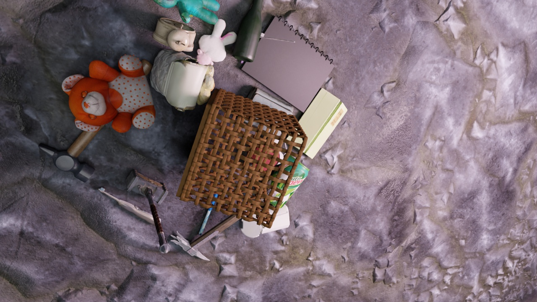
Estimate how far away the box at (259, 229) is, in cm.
114.6
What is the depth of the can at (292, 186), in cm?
112.7
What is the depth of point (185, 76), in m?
0.812
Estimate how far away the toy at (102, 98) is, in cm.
83.1
